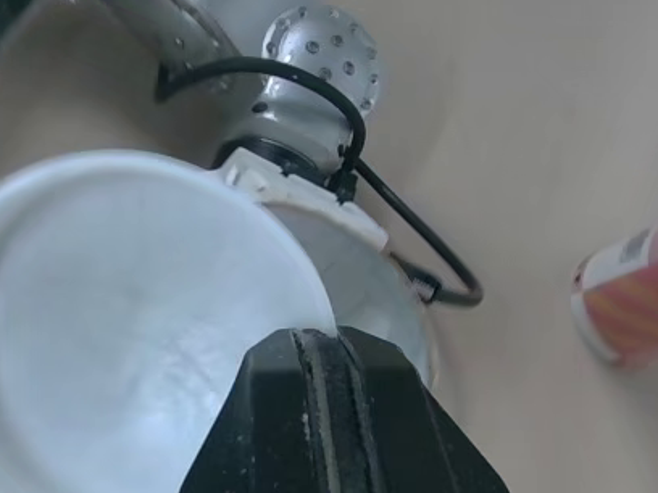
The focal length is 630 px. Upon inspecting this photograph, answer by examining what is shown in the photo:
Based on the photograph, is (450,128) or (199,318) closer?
(199,318)

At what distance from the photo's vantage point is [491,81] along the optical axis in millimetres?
372

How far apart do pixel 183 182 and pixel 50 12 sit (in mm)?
225

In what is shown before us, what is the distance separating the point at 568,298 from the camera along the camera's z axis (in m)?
0.343

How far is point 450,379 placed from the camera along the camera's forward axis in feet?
0.974

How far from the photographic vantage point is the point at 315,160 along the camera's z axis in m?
0.243

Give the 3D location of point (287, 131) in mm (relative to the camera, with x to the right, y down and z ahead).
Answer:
(-16, -43, 238)

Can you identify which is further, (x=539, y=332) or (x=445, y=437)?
(x=539, y=332)

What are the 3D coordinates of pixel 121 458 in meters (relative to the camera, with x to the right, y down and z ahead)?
(-0.037, 0.038, 0.108)

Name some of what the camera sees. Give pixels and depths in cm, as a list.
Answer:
- lid (108, 426): 10.9 cm

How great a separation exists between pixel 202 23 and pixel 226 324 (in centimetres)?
16.4

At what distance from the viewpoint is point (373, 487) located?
0.060 meters

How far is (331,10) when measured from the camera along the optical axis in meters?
0.263

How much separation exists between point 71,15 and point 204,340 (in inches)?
9.15

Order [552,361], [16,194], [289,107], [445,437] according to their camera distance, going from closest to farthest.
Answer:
1. [445,437]
2. [16,194]
3. [289,107]
4. [552,361]

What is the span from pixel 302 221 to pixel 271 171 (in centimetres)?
2.1

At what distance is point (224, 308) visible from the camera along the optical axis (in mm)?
113

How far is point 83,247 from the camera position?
10.6 cm
